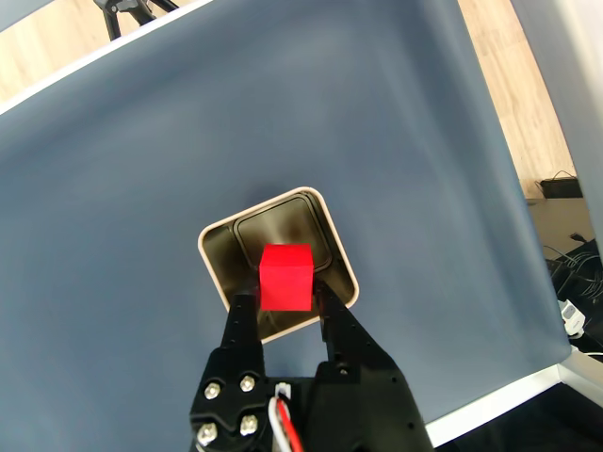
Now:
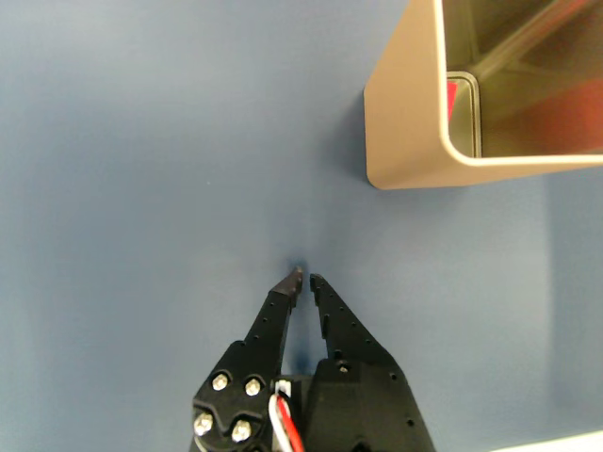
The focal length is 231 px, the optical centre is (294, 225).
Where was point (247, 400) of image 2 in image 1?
on the gripper
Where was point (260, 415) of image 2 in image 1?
on the gripper
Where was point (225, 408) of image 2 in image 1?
on the gripper
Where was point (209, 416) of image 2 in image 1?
on the gripper
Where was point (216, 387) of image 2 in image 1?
on the gripper
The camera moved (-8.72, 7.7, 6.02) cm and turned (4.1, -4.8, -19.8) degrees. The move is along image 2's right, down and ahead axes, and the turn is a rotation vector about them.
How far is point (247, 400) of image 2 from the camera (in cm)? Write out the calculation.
In image 1: it moves with the camera, so can't triangulate
Depth by eye ≈ 7.2 cm
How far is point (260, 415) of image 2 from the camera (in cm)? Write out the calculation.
In image 1: it moves with the camera, so can't triangulate
Depth by eye ≈ 6.9 cm
